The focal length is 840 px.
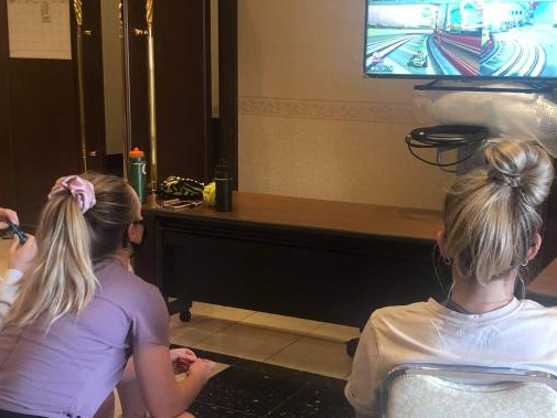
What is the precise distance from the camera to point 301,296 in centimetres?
324

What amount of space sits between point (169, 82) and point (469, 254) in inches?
118

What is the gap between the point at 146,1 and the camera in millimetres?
3971

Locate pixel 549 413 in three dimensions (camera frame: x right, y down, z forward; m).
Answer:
(0.42, 0.32, 1.30)

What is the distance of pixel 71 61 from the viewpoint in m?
5.12

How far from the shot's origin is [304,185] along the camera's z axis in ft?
14.5

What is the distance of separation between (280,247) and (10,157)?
2881mm

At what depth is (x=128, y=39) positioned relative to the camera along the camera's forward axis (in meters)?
3.87

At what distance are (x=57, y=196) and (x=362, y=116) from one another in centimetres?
270

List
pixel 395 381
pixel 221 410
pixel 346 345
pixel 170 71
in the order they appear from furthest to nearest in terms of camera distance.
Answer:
pixel 170 71, pixel 346 345, pixel 221 410, pixel 395 381

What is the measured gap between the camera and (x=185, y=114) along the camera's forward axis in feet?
14.4

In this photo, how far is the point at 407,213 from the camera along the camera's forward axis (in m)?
3.38

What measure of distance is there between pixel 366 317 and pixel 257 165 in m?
1.64

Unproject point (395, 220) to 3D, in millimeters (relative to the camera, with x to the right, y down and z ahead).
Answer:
(450, 43, 3228)

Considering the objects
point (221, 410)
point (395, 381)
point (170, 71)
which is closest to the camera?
point (395, 381)

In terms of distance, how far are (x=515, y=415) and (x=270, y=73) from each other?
3.30 meters

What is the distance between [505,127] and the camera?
3186 mm

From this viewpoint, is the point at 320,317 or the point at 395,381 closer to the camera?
the point at 395,381

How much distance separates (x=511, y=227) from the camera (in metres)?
1.47

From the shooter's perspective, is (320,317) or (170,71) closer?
(320,317)

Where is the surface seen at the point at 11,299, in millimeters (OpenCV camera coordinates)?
(-719, 244, 2267)

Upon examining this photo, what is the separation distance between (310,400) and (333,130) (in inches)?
66.5
